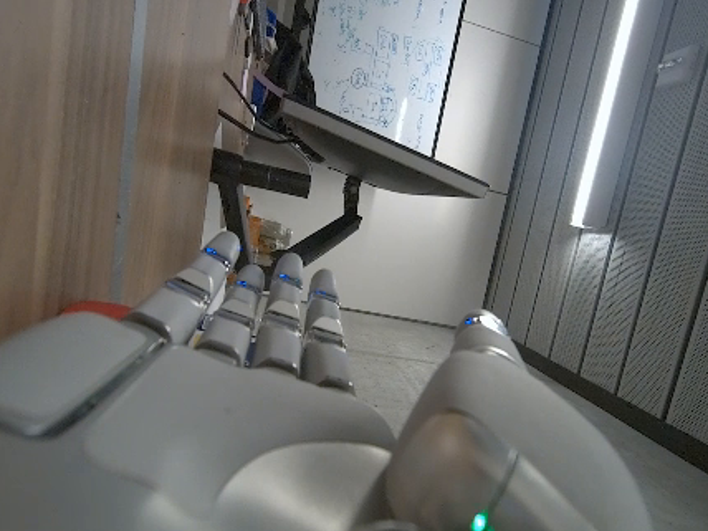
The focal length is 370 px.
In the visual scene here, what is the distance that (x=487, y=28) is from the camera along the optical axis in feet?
7.454

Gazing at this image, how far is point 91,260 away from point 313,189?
80.13 inches

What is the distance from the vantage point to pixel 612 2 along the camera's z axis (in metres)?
1.899

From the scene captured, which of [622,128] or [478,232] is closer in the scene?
[622,128]

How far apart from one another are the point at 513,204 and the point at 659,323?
113.6cm

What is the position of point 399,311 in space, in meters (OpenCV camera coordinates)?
(0.303, 0.290, 2.447)

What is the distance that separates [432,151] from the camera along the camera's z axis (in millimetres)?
2099

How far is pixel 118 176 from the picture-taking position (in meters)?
0.239

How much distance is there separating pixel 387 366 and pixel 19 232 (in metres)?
1.450

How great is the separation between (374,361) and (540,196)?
1.398m

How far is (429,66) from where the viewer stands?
2025 mm

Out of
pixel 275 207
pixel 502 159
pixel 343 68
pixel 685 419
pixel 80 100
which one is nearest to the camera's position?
pixel 80 100

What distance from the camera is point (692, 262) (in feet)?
4.428

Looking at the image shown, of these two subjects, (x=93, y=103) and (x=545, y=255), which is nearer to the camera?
(x=93, y=103)

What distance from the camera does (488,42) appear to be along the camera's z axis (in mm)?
2288

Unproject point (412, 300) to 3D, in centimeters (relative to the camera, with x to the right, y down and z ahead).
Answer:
(39.2, 21.9, 245.2)

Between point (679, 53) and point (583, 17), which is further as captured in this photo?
point (583, 17)

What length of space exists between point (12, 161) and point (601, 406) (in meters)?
1.979

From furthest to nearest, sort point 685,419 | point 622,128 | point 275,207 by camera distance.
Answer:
point 275,207 > point 622,128 > point 685,419

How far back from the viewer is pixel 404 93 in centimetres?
201.8

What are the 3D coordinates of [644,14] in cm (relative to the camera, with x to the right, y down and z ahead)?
(124.4, -99.4, 163.2)

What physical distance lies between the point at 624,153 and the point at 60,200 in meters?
2.084

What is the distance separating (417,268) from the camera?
2.426m
